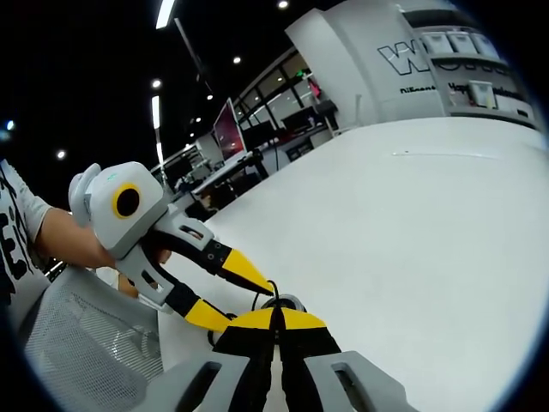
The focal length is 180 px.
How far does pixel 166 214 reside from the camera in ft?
0.515

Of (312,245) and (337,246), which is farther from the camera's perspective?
(312,245)

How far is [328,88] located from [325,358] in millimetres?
2380

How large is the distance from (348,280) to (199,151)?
4.881 m

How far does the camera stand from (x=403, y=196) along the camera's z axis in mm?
210

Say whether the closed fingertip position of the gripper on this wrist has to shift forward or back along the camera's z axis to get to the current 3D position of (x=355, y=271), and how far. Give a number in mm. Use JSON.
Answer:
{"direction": "forward", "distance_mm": 30}

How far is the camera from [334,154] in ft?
1.878

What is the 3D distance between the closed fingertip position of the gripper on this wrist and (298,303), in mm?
17

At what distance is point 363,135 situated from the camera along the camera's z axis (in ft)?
2.214

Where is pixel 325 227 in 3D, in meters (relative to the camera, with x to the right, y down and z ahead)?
(0.067, 0.011, 0.241)

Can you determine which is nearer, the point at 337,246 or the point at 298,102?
the point at 337,246

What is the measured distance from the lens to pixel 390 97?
1224mm

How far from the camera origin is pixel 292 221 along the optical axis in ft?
0.970

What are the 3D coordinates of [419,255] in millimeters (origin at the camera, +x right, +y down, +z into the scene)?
(133, 34, 128)

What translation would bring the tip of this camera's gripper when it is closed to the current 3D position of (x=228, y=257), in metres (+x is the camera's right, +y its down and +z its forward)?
(-0.043, -0.029, 0.018)

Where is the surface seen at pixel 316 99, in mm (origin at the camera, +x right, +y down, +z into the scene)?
(522, -1526, 1938)

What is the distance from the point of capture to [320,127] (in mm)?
2006

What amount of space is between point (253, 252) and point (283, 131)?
2.478 meters

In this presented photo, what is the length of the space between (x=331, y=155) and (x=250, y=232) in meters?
0.407

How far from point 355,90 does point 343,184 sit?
186.5 cm

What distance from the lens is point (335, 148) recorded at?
654 mm

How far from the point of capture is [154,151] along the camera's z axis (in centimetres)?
347.6

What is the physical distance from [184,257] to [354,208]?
14.58 inches

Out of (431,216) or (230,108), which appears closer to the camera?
(431,216)

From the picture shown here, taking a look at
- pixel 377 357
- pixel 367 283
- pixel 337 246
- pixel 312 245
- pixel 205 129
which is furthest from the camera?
pixel 205 129

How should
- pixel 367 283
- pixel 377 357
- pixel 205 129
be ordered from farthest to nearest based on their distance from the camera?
pixel 205 129 > pixel 367 283 > pixel 377 357

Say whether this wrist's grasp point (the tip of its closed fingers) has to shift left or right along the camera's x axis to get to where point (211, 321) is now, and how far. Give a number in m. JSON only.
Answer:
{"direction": "left", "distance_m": 0.051}
